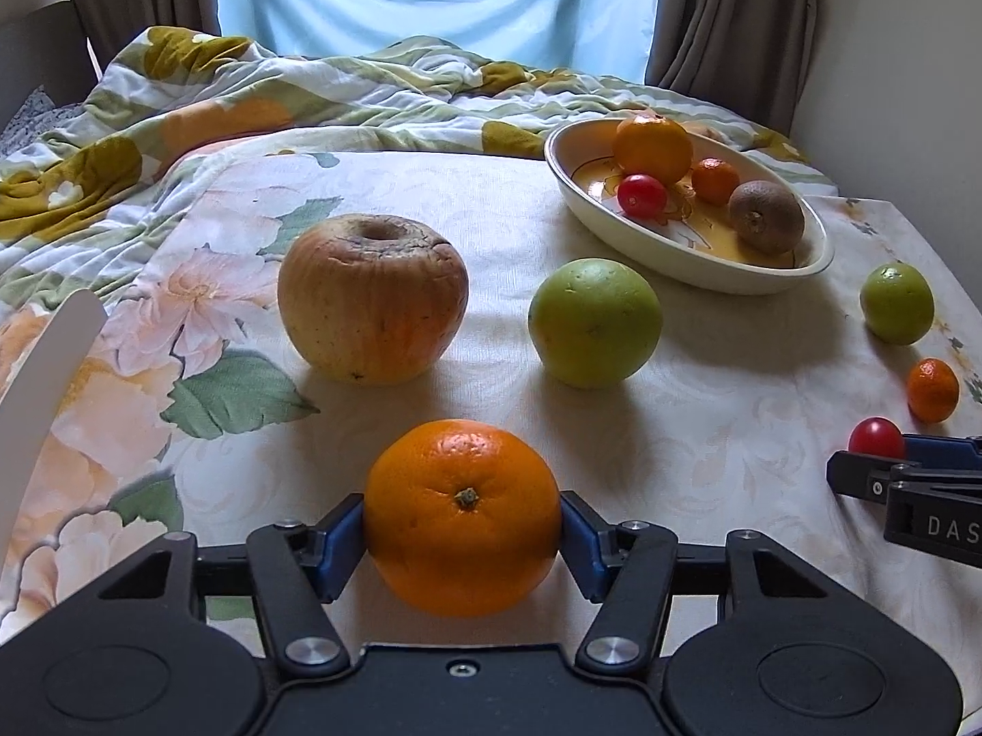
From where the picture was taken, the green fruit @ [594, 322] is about 17.6 cm away.
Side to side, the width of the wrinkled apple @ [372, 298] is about 6.8 cm.
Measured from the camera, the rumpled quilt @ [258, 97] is 70.8 cm away.
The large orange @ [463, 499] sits 11.9 cm from the camera.
